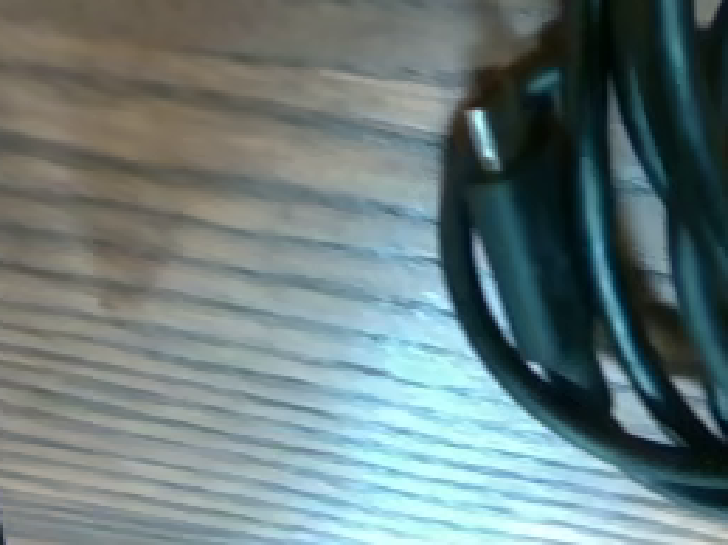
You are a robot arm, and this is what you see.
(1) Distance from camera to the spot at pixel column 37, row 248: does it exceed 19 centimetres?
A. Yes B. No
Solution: B
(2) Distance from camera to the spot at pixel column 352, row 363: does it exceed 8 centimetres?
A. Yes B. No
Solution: A
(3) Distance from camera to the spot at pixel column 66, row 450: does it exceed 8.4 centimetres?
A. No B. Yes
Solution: B
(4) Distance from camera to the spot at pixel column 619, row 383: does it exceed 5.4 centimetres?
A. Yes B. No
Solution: A
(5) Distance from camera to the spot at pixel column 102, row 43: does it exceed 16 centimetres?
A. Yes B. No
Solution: B
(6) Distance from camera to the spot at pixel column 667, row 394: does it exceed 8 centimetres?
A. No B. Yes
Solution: B
